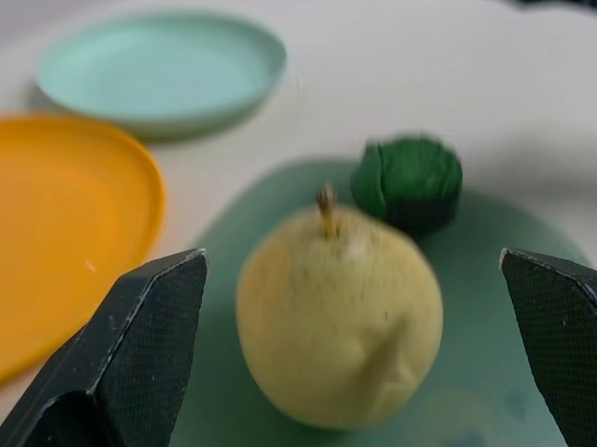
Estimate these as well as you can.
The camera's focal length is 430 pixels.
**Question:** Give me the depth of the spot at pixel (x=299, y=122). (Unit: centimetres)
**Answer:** That's 32.9 centimetres.

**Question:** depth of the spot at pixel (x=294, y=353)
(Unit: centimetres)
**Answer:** 12.1 centimetres, roughly.

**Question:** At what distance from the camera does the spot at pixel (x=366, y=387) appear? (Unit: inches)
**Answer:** I'd estimate 4.8 inches.

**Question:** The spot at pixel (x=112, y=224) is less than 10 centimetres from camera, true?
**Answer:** no

